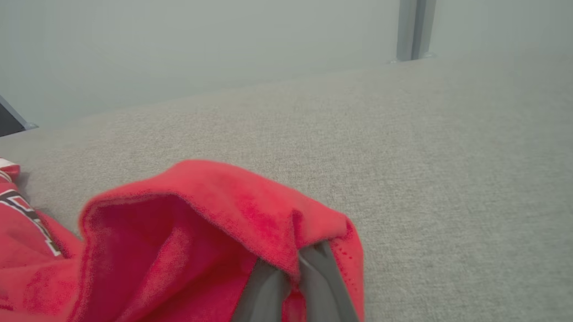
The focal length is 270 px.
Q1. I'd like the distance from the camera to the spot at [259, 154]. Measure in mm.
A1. approximately 213 millimeters

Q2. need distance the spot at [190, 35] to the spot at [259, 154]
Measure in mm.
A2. approximately 490 millimeters

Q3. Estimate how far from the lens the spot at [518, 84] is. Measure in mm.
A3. approximately 232 millimeters

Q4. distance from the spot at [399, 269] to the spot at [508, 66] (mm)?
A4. approximately 248 millimeters

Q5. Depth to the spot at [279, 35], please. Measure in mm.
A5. approximately 585 millimeters

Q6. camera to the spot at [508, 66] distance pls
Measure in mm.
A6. approximately 258 millimeters

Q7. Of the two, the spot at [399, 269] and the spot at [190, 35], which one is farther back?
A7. the spot at [190, 35]

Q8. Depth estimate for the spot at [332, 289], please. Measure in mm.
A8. approximately 64 millimeters

